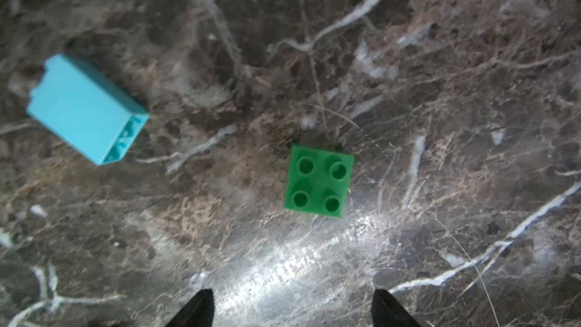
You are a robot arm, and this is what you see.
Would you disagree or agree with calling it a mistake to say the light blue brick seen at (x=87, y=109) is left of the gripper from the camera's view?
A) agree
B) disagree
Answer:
B
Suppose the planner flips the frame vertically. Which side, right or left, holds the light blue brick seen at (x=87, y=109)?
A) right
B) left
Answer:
B
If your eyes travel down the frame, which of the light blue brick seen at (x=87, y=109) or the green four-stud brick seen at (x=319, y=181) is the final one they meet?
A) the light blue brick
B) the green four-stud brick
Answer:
B
